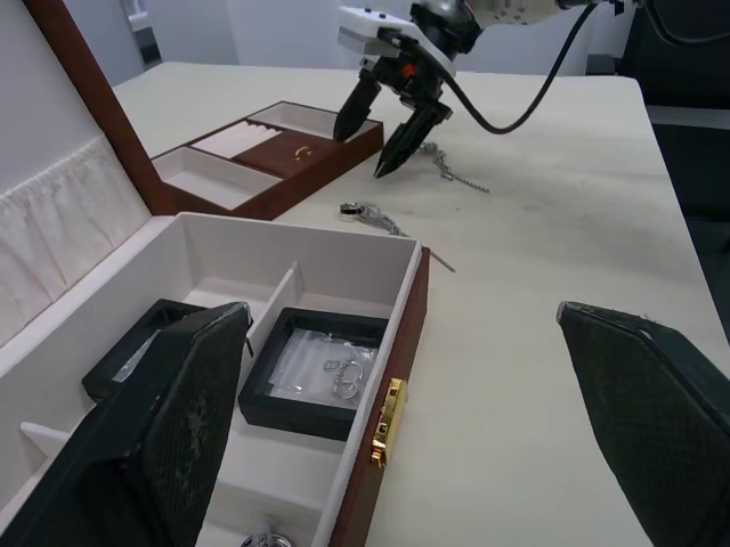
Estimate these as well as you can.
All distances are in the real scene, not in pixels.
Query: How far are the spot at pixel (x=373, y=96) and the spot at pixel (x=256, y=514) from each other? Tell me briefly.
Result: It's about 35.0 centimeters.
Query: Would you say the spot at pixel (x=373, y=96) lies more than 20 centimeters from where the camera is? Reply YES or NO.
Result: YES
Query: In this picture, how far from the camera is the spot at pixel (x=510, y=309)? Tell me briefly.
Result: Estimated at 28.6 centimeters.
